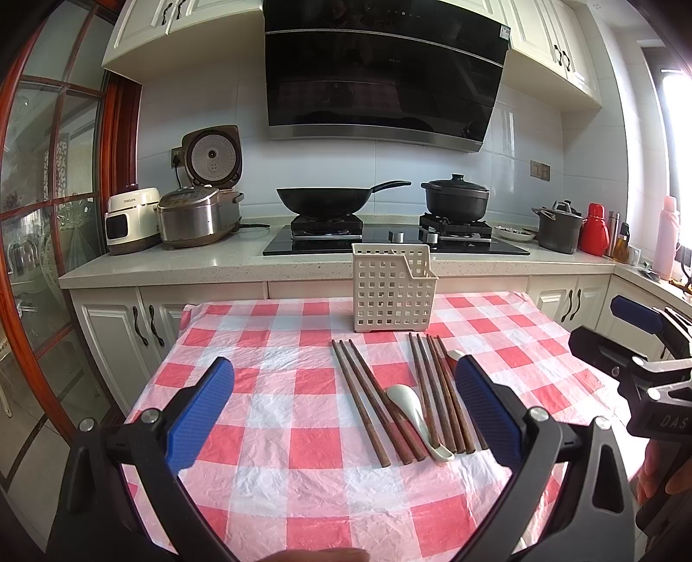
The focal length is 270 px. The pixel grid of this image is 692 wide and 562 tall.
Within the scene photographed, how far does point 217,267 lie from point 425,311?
451mm

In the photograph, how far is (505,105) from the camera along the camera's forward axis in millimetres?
975

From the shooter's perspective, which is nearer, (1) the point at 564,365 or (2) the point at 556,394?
(2) the point at 556,394

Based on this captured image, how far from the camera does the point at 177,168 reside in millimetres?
958

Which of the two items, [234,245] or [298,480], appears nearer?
[298,480]

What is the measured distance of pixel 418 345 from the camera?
1.439ft

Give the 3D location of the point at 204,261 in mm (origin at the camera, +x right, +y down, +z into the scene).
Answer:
(-349, -58, 600)

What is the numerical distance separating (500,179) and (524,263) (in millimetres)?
762

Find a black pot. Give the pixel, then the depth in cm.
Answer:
(456,199), 77.8 cm

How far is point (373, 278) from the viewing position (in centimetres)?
44.4

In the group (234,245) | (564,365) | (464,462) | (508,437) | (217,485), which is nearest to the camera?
(508,437)

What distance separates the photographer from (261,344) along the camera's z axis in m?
0.442

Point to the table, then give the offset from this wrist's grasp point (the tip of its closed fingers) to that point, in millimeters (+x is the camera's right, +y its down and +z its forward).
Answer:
[281,453], offset (-68, 148, 111)

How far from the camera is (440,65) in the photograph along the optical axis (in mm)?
692

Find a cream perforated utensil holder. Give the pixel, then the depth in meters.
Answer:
(391, 288), 0.451 meters

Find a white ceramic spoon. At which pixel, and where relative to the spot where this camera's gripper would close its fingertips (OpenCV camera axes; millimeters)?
(416, 415), offset (85, 120, 152)

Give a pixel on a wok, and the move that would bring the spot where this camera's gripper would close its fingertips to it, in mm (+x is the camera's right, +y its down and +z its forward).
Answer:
(328, 200), offset (-46, -272, 599)

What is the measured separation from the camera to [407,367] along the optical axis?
38.7 centimetres

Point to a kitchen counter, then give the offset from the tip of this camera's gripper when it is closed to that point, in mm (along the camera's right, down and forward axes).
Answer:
[172, 263], offset (-449, -89, 463)

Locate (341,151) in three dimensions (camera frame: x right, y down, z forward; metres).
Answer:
(-0.016, -0.564, 1.035)

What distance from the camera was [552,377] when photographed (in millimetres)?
321

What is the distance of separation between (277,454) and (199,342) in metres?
0.289

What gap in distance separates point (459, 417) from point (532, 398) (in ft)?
0.425
